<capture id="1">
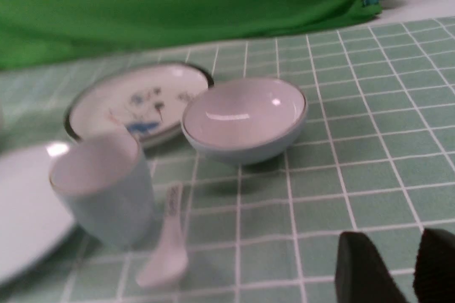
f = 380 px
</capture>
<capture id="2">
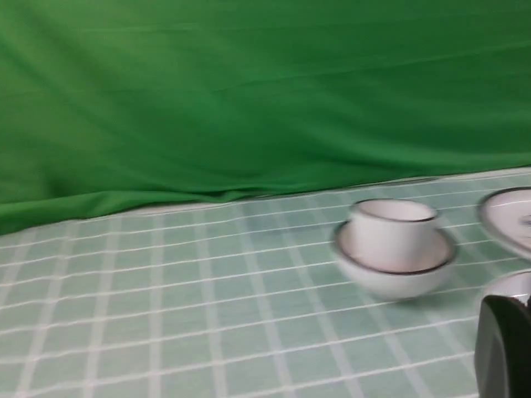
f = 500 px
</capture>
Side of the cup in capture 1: left.
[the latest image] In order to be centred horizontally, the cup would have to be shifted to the left.
